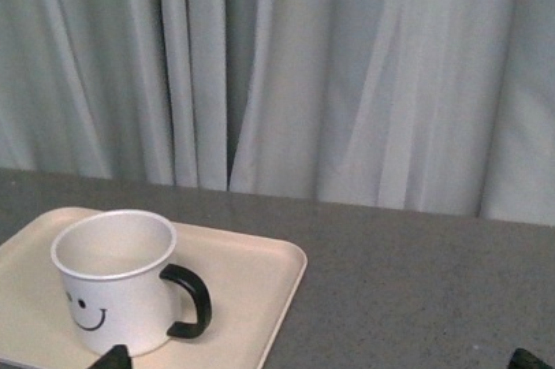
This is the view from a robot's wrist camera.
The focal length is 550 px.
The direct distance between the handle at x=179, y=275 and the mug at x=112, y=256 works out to 3.6 inches.
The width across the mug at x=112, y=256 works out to 3.4 inches.
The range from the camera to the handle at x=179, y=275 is 15.7 inches.
